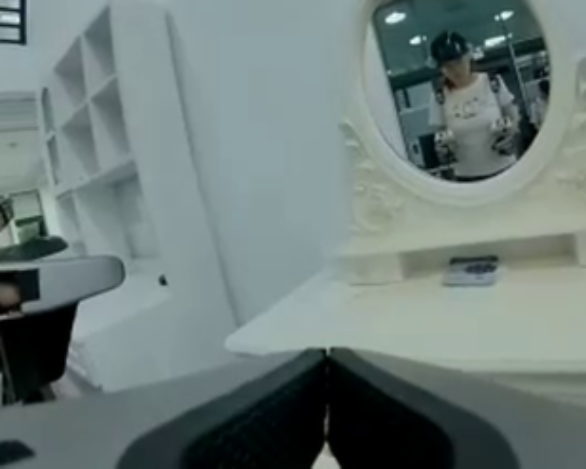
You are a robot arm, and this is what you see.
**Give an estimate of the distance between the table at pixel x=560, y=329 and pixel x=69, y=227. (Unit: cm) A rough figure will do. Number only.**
207

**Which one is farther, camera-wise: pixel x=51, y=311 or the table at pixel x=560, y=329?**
table at pixel x=560, y=329

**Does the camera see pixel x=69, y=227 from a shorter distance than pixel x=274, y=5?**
no

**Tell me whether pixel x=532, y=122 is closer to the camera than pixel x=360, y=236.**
yes

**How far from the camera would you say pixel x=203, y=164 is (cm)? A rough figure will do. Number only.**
126

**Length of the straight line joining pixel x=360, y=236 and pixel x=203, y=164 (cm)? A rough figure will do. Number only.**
70

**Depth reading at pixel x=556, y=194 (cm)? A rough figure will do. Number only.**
60

